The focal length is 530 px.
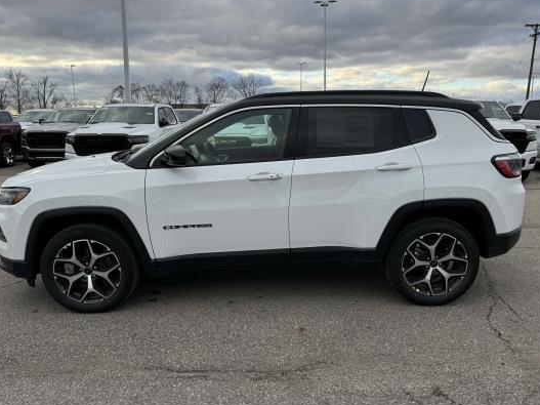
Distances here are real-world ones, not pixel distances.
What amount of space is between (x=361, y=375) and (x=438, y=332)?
0.93 metres

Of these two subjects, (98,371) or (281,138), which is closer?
(98,371)

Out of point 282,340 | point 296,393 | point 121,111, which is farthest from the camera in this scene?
point 121,111

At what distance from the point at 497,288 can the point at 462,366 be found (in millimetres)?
1741

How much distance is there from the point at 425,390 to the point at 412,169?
1.80 m

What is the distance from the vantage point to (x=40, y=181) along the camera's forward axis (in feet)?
13.9

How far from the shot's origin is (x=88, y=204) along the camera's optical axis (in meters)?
4.17

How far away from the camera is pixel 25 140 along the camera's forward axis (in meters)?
14.2

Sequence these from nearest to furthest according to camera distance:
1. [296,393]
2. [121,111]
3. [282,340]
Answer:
[296,393], [282,340], [121,111]

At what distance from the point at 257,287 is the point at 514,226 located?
2.33 meters

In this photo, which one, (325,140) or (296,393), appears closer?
(296,393)

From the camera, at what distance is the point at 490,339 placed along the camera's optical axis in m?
3.86

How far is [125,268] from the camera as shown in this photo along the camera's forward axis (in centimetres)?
433

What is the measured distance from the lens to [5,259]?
435 centimetres

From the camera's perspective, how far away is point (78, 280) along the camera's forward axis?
437 centimetres

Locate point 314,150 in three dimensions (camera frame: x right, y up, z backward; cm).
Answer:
(36, 42, -433)

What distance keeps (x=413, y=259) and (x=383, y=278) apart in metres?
0.88

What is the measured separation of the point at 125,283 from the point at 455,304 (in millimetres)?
2792

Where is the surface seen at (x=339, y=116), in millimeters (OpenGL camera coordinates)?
(572, 706, -4390)

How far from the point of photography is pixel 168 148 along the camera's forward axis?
4246 mm

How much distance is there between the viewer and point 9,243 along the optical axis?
4286 millimetres

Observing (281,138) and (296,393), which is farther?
(281,138)

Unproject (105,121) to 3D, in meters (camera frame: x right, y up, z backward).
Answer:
(-3.89, 1.91, -12.67)
